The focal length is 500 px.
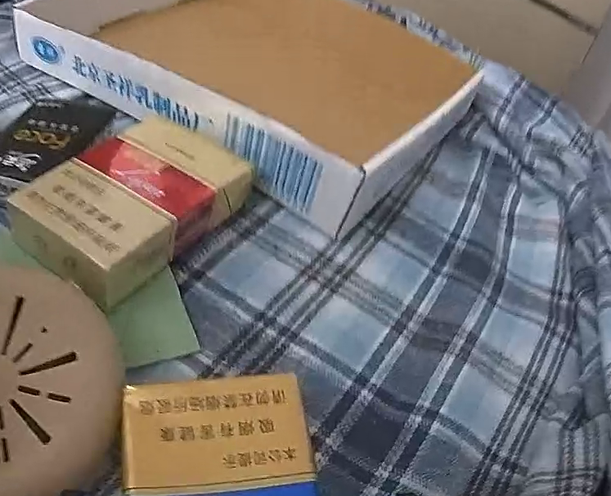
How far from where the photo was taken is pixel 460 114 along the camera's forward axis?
1.031 ft

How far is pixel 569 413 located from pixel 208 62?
0.280m

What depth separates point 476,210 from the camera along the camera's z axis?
10.40 inches

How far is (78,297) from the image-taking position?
0.147 m

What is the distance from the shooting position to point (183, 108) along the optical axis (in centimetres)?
22.7

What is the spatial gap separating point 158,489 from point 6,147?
0.166 m

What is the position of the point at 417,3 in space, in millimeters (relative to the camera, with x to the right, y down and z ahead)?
(265, -568, 1036)

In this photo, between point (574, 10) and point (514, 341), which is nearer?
point (514, 341)

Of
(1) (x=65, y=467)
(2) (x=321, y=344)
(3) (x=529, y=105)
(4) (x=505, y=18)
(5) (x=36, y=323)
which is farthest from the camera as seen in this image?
(4) (x=505, y=18)

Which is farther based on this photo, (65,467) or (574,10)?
(574,10)

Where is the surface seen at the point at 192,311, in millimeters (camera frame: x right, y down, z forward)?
(-41, 23, 181)

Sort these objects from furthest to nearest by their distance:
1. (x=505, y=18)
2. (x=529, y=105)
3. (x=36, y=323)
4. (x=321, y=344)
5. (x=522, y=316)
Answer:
1. (x=505, y=18)
2. (x=529, y=105)
3. (x=522, y=316)
4. (x=321, y=344)
5. (x=36, y=323)

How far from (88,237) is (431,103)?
25.6 cm

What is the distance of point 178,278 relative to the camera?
19.0 centimetres

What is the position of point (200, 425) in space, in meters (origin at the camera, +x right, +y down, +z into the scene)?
(-0.029, 0.049, 0.130)

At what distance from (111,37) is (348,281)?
0.806 ft

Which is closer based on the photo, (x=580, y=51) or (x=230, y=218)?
(x=230, y=218)

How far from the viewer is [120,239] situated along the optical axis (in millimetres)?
160

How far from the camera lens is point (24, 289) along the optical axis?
0.465ft

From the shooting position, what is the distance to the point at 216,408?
0.134 m

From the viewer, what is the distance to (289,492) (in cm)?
12.2

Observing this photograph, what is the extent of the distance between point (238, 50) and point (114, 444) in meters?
0.274

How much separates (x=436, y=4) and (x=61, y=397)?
44.76 inches
